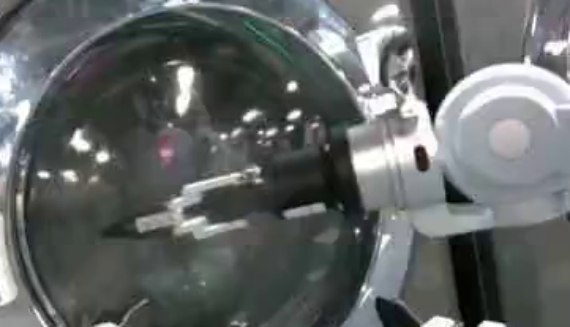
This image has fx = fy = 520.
(1) Estimate the distance from the camera to the spot at pixel 78,288. A rough figure will do.
Solution: It's 535 mm away.
(2) Along the viewing direction, how far away is the spot at pixel 468,49? A rough figure will do.
Solution: It's 783 mm away.
(3) Guess how far the spot at pixel 103,13 is from the lens. A rough figure will do.
Solution: The camera is 542 mm from the spot at pixel 103,13.
(4) What depth would a depth sensor at the camera report for the spot at pixel 264,277? A rough figure will do.
Solution: It's about 607 mm away.
